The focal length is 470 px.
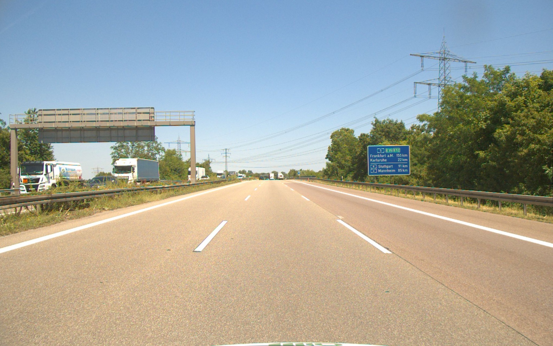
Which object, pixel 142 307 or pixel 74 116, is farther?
pixel 74 116

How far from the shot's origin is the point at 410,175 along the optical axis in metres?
51.1

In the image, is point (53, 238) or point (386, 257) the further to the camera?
point (53, 238)

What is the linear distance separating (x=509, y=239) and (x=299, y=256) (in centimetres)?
552

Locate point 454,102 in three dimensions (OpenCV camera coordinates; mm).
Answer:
(12684, -4744, 34066)

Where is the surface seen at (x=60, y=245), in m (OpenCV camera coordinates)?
(-4.72, 1.53, 9.95)

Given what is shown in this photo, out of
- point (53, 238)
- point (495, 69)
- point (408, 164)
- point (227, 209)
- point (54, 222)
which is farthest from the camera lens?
point (408, 164)

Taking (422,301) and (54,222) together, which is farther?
(54,222)

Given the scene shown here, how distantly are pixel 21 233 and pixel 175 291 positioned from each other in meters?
8.21

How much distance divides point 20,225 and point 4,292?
786 cm

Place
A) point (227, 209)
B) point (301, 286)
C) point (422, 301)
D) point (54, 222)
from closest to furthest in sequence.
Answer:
point (422, 301) → point (301, 286) → point (54, 222) → point (227, 209)

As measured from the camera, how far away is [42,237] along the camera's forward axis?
11263mm

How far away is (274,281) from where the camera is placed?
661 cm

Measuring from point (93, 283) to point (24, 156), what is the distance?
58.7 m

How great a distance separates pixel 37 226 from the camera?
13483 millimetres

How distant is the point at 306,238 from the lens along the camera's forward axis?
36.5ft

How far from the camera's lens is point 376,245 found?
10036 millimetres

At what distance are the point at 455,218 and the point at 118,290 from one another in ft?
43.1

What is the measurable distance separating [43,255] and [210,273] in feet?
12.2

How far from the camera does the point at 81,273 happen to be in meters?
7.10

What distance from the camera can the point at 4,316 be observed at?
16.3 feet

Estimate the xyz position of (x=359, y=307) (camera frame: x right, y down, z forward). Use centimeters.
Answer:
(90, 151, 538)

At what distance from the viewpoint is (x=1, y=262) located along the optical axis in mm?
8038
